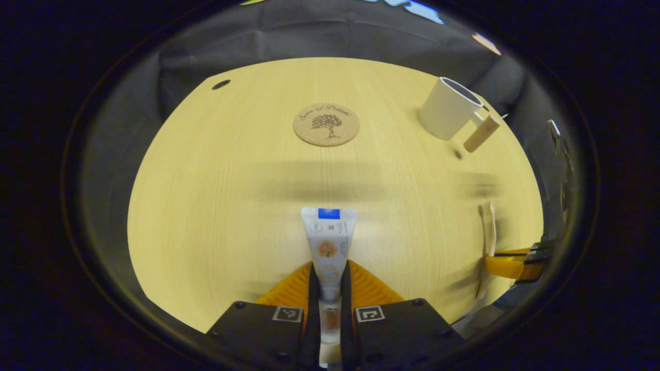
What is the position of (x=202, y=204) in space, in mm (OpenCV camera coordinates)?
(-156, 20, 155)

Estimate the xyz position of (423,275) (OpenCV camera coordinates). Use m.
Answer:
(0.104, 0.110, 0.141)

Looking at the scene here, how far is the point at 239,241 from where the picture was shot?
0.144 m

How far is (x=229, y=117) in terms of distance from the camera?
21.6cm

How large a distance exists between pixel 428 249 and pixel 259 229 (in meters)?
0.186

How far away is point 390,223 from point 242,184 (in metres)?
0.171

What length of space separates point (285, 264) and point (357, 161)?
0.150 m

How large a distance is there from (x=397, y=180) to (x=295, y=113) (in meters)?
0.180

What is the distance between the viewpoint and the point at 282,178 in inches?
6.92

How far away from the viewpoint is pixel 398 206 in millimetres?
172

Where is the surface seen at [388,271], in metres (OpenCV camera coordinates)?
(0.058, 0.095, 0.143)

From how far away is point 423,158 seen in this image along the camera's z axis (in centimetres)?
20.2

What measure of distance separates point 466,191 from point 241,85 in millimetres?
510

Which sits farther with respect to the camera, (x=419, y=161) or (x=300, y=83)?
(x=300, y=83)

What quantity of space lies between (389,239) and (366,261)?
35mm

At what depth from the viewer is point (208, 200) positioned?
158 millimetres

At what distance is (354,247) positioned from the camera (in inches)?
5.99

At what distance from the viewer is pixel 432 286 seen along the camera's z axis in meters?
0.135

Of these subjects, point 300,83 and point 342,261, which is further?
point 300,83

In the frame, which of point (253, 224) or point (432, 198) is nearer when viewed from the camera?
point (253, 224)

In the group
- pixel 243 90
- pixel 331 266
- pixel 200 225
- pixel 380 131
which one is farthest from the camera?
pixel 243 90

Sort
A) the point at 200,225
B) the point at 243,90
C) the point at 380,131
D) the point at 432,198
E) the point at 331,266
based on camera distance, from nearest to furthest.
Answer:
1. the point at 331,266
2. the point at 200,225
3. the point at 432,198
4. the point at 380,131
5. the point at 243,90

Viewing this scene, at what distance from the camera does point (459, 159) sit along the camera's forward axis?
0.210m
